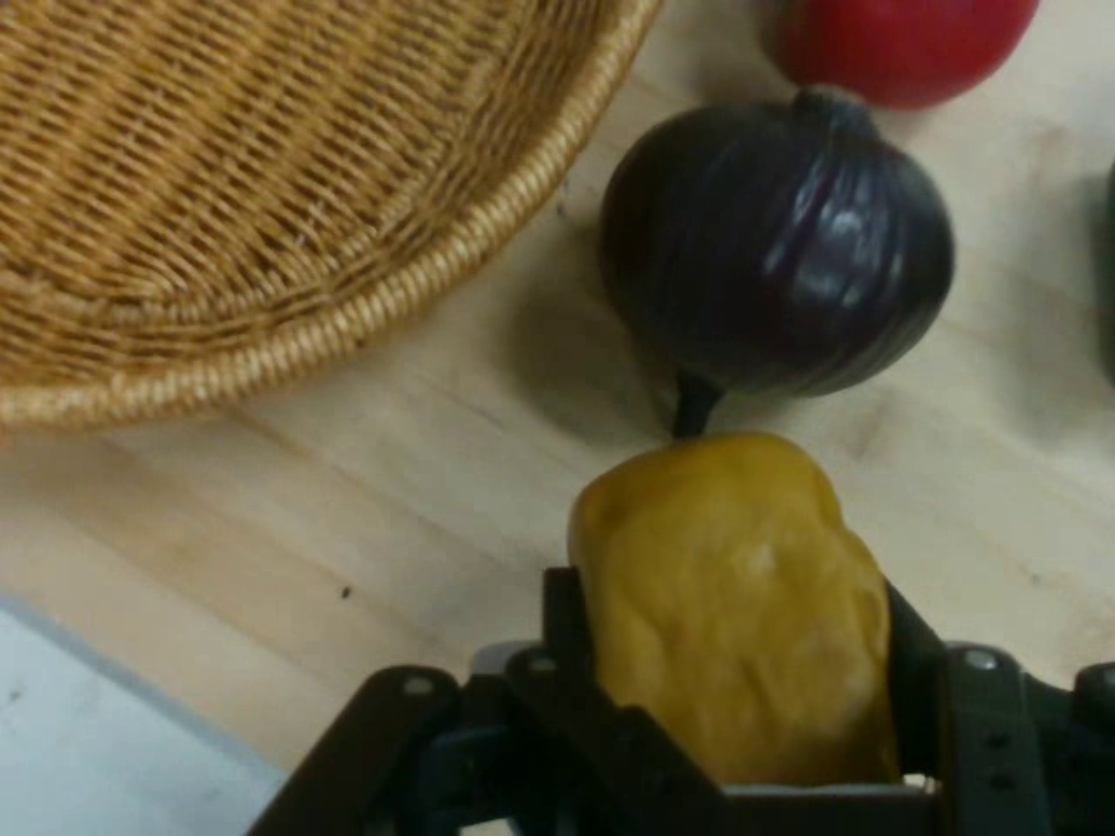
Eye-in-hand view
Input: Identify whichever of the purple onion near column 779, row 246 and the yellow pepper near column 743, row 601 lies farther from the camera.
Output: the purple onion
